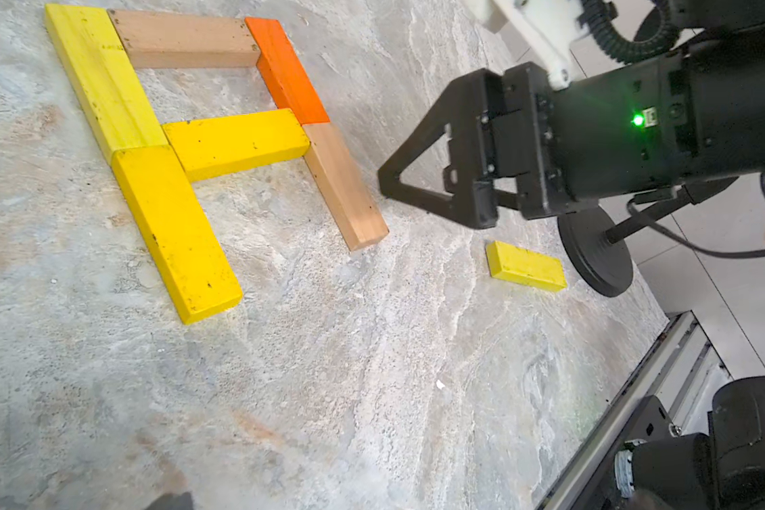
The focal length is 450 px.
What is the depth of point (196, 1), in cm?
32.6
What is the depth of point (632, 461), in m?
0.359
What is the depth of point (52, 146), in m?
0.228
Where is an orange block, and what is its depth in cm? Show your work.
Pixel: (291, 90)
Edge pixels: (254, 17), (309, 123)
Span in pixels = √((309 − 254)² + (123 − 17)²) = 119 px
Real span ≈ 8.6 cm
Distance = focal length × real span / span in pixels = 450 × 8.6 / 119 = 32.5 cm
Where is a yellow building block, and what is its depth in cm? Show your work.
Pixel: (106, 84)
Edge pixels: (70, 5), (135, 147)
Span in pixels = √((135 − 70)² + (147 − 5)²) = 156 px
Real span ≈ 8.8 cm
Distance = focal length × real span / span in pixels = 450 × 8.8 / 156 = 25.4 cm
